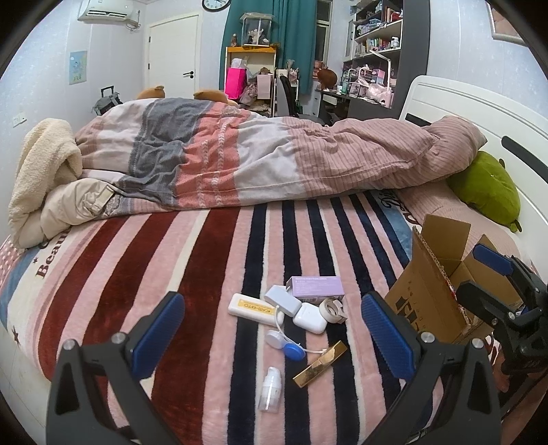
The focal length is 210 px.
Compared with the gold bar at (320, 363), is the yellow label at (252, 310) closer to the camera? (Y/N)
N
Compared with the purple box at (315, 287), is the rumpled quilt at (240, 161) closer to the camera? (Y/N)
N
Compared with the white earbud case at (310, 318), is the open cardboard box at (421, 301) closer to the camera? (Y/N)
Y
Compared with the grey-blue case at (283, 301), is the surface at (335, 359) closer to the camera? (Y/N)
Y
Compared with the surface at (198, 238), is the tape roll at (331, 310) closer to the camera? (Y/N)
Y
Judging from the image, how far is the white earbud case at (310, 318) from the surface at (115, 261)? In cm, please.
about 37.9 cm
